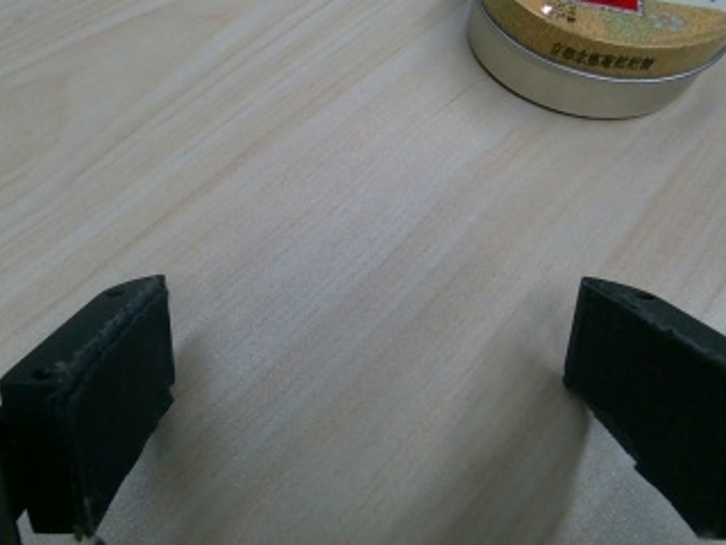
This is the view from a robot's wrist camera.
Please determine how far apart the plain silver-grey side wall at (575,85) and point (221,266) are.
approximately 4.0in
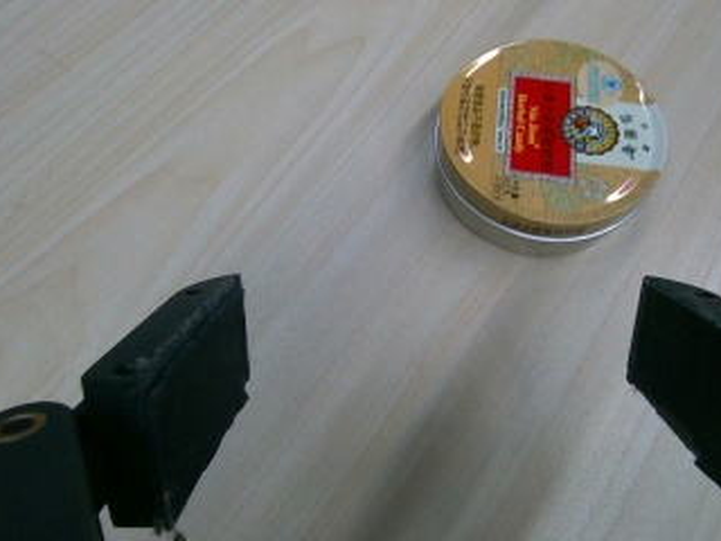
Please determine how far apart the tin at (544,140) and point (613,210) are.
approximately 1.2in
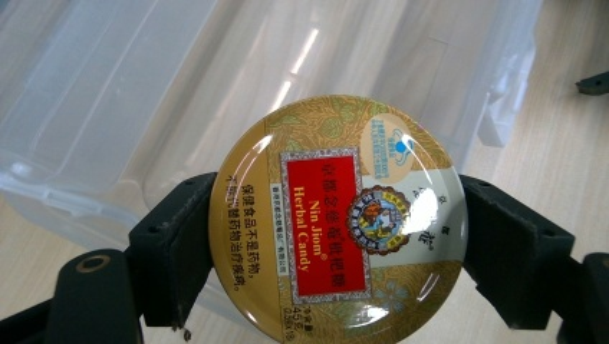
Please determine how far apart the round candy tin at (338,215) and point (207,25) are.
approximately 9.8in
